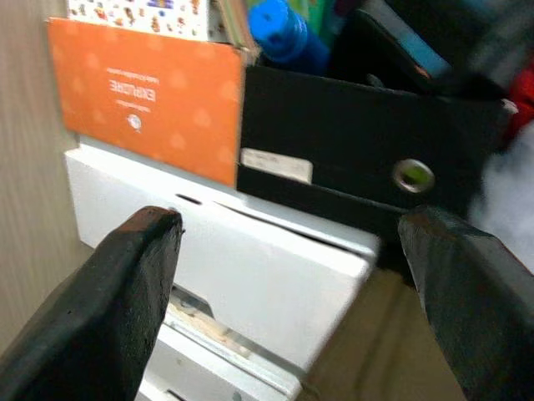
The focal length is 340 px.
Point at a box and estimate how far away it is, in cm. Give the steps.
Position in the image: (156, 96)
Opposite edges: (134, 151), (152, 34)
Apparent span = √((152 - 134)² + (151 - 34)²) = 118 px
Physical span ≈ 12.1 cm
Distance = focal length × physical span / apparent span = 340 × 12.1 / 118 = 34.9 cm
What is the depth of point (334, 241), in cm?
28.4
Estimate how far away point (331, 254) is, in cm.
28.0
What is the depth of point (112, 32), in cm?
33.8
